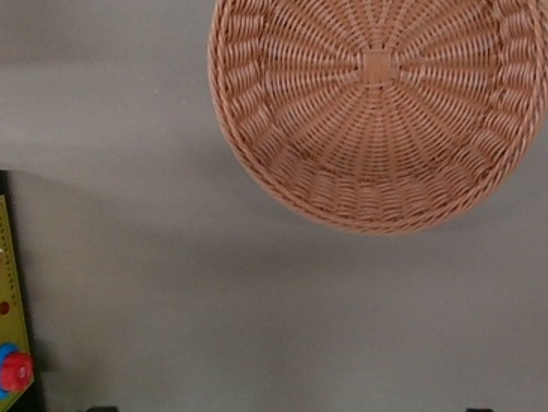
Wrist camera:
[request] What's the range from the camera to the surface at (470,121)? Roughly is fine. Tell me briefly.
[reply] From the viewpoint of this photo, the surface at (470,121) is 53 centimetres away.
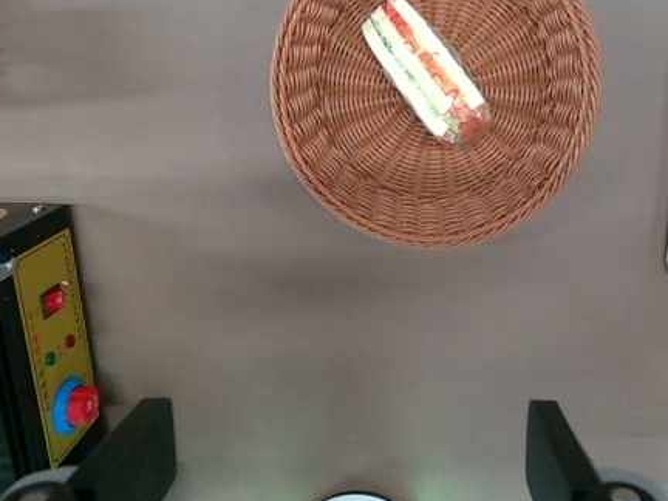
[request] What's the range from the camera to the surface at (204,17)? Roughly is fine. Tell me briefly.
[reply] From the viewpoint of this photo, the surface at (204,17) is 58 centimetres away.
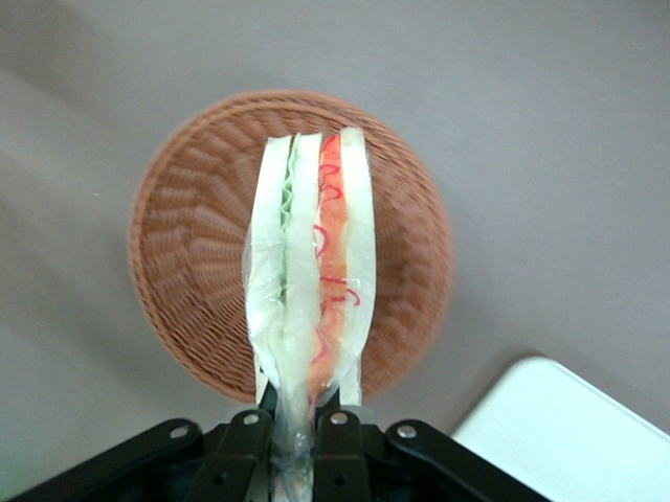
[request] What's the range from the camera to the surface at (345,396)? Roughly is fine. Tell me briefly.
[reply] From the viewpoint of this photo, the surface at (345,396) is 15 centimetres away.
